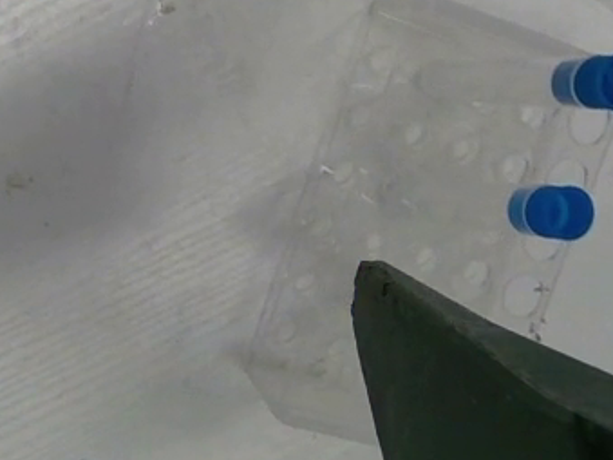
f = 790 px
> How much distance separates the camera from point (51, 115)?
A) 23.0cm B) 47.4cm C) 97.6cm D) 200.8cm
A
> Quick sanity check: point (167, 124) more than 10cm out from the camera?
A) Yes B) No
A
> Does the gap between the lens and point (554, 205) exceed 12cm?
A) Yes B) No
A
> What distance separates point (563, 381) from the camera?
A) 14.5cm B) 9.6cm C) 22.1cm
B
> Please tell me the depth of point (141, 435) as seen from the camera.
A) 9.0cm B) 15.4cm C) 26.3cm D) 5.2cm
C
